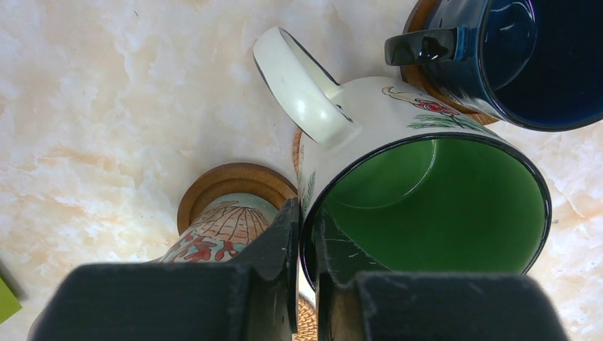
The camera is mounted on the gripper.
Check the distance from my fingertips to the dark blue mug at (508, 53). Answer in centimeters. 18.1 centimeters.
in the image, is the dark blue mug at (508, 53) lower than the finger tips No.
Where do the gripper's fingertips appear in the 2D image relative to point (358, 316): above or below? Above.
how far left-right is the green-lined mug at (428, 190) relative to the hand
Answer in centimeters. Right 8.1 centimeters.
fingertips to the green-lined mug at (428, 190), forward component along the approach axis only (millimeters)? 40 millimeters.
